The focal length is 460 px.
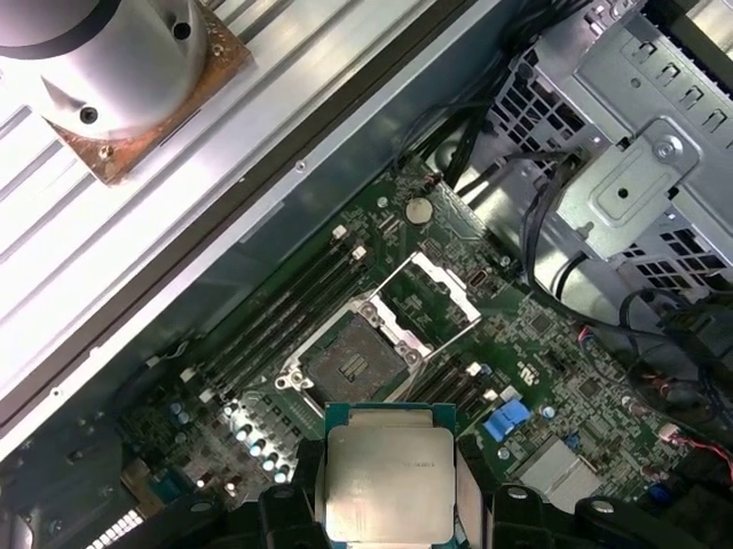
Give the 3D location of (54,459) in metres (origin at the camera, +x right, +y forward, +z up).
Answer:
(-0.160, 0.231, -0.093)

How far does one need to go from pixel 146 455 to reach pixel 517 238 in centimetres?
31.5

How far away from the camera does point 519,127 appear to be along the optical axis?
32.8 cm

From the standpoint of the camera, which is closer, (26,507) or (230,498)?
(26,507)

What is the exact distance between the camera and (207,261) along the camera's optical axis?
7.40 inches

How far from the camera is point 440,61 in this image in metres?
0.20

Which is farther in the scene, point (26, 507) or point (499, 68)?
point (499, 68)

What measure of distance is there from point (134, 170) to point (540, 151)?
1.031ft

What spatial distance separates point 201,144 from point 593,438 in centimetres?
37.6

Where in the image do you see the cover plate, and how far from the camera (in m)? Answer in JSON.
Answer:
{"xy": [430, 300], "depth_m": 0.336}

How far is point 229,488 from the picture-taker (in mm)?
322

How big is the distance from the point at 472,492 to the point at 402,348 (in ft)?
0.67

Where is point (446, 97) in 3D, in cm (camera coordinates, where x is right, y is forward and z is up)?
(5.6, 30.9, 12.4)

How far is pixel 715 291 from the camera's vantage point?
0.934 feet

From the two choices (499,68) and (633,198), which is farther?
(499,68)

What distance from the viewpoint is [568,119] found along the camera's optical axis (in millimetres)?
278

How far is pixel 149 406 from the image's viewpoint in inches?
13.01

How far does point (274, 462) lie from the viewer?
0.32 meters
